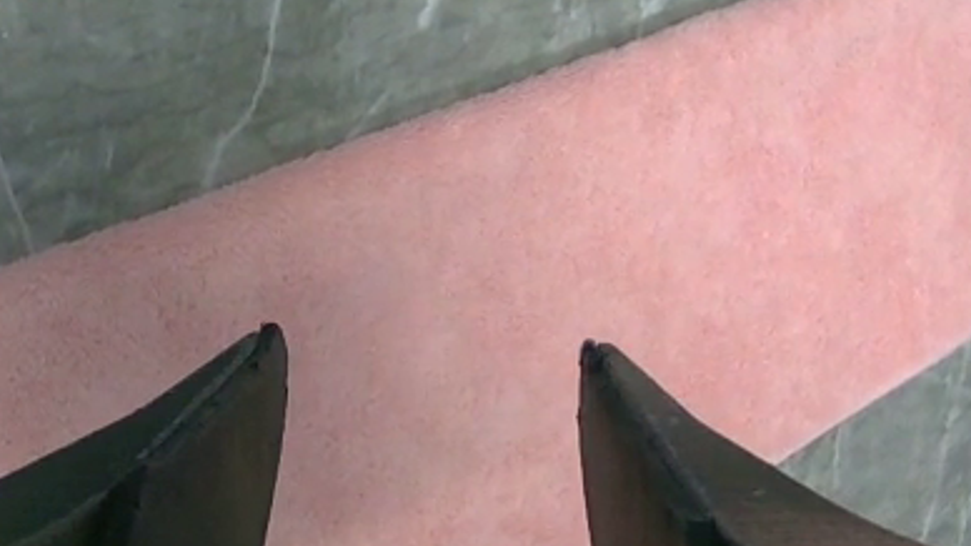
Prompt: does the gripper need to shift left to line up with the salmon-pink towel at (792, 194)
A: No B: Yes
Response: A

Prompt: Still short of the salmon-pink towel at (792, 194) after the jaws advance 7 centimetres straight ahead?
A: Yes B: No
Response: A

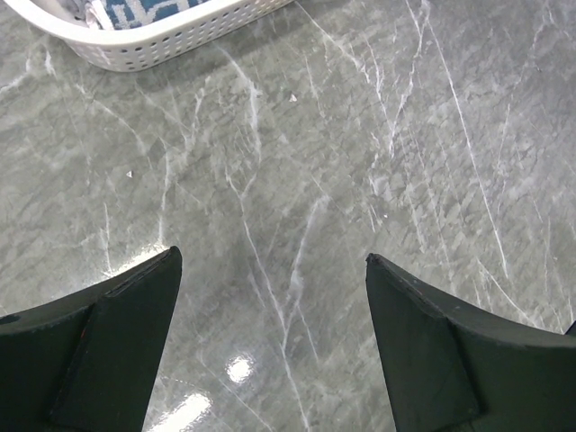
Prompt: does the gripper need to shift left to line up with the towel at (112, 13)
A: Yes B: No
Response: A

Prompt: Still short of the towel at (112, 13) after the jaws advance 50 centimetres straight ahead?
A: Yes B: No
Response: B

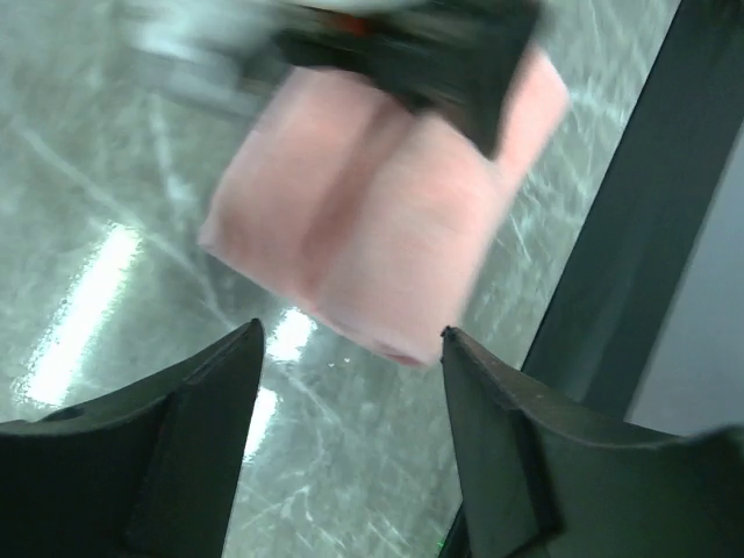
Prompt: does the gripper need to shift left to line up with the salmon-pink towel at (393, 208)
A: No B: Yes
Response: A

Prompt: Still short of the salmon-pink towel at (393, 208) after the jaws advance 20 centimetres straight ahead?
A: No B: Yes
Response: A

